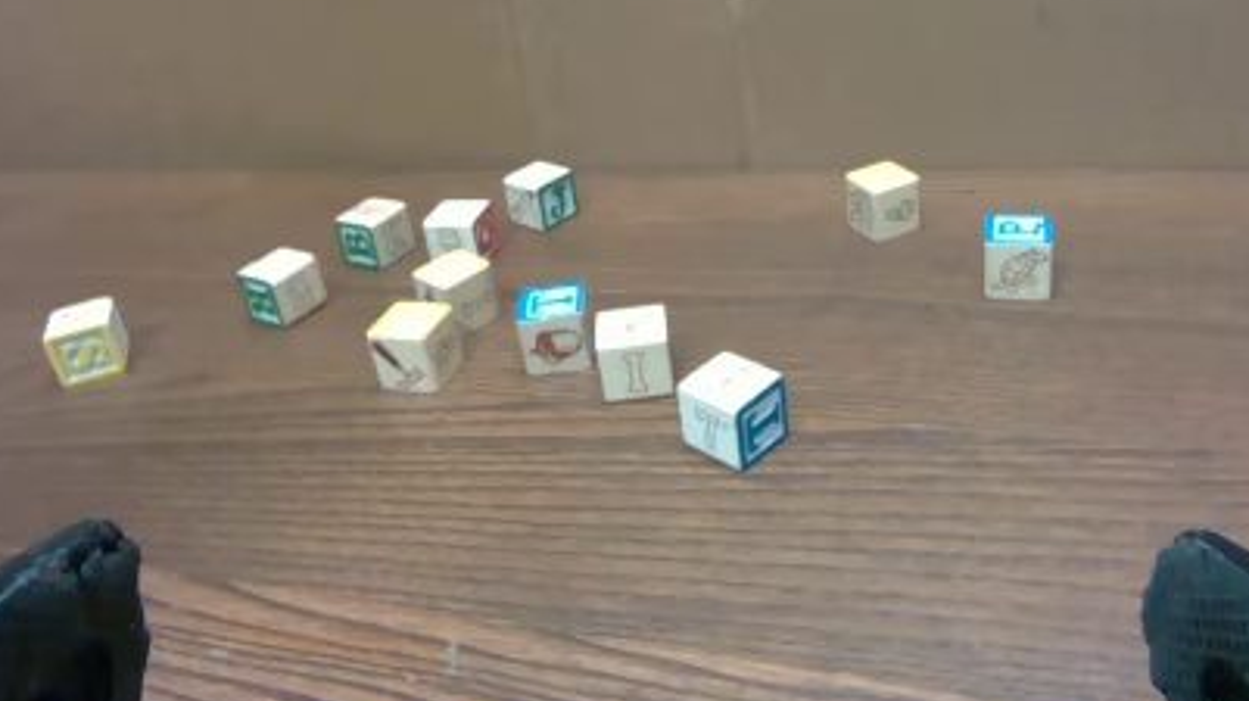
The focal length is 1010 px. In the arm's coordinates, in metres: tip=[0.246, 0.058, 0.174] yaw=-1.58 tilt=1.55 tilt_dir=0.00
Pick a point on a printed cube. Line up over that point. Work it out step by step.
Printed cube: at (733, 387)
Where the gripper would land: below the picture
Offset right in the picture ~ 0.004 m
Offset up in the picture ~ 0.251 m
Picture right, in the arm's axes = (cos(yaw), sin(yaw)) = (cos(-1.58), sin(-1.58)) = (-0.009, -1.000)
Picture up, in the arm's axes = (-sin(yaw), cos(yaw)) = (1.000, -0.009)
Move = offset right * picture right + offset up * picture up = 0.004 * (-0.009, -1.000) + 0.251 * (1.000, -0.009) = (0.251, -0.006) m
Target = tip + move = (0.246, 0.058) + (0.251, -0.006) = (0.497, 0.052) m
Length of the move = sqrt(0.251**2 + (-0.006)**2) = 0.251 m
Lined up before moving (within 0.02 m)? 0.251 >= 0.02, so no
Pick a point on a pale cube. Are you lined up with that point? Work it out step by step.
Pale cube: at (415, 334)
Where the gripper would land: below the picture
Offset right in the picture ~ -0.137 m
Offset up in the picture ~ 0.315 m
Picture right, in the arm's axes = (cos(yaw), sin(yaw)) = (cos(-1.58), sin(-1.58)) = (-0.009, -1.000)
Picture up, in the arm's axes = (-sin(yaw), cos(yaw)) = (1.000, -0.009)
Move = offset right * picture right + offset up * picture up = -0.137 * (-0.009, -1.000) + 0.315 * (1.000, -0.009) = (0.316, 0.134) m
Target = tip + move = (0.246, 0.058) + (0.316, 0.134) = (0.562, 0.192) m
Length of the move = sqrt(0.316**2 + 0.134**2) = 0.343 m
Lined up (within 0.02 m)? 0.343 >= 0.02, so no
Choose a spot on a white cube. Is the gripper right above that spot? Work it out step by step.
White cube: at (1020, 260)
Where the gripper would land: below the picture
Offset right in the picture ~ 0.140 m
Offset up in the picture ~ 0.340 m
Picture right, in the arm's axes = (cos(yaw), sin(yaw)) = (cos(-1.58), sin(-1.58)) = (-0.009, -1.000)
Picture up, in the arm's axes = (-sin(yaw), cos(yaw)) = (1.000, -0.009)
Move = offset right * picture right + offset up * picture up = 0.140 * (-0.009, -1.000) + 0.340 * (1.000, -0.009) = (0.339, -0.143) m
Target = tip + move = (0.246, 0.058) + (0.339, -0.143) = (0.585, -0.085) m
Length of the move = sqrt(0.339**2 + (-0.143)**2) = 0.368 m
Lined up (within 0.02 m)? 0.368 >= 0.02, so no
